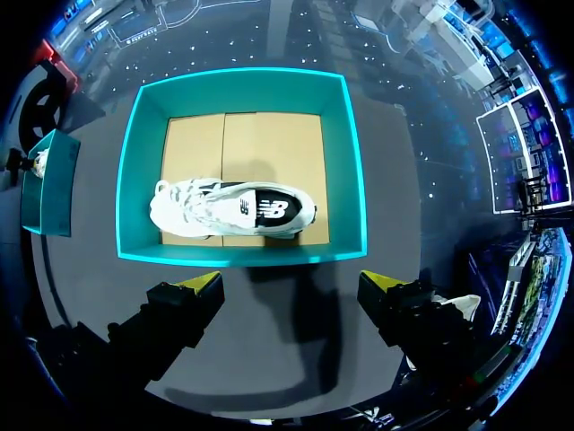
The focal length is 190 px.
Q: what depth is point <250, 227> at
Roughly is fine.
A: 27cm
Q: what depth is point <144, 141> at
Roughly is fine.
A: 26cm
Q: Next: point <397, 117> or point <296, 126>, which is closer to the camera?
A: Point <296, 126>
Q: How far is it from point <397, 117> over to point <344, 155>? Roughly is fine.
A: 32cm
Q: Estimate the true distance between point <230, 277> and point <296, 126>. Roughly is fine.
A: 34cm
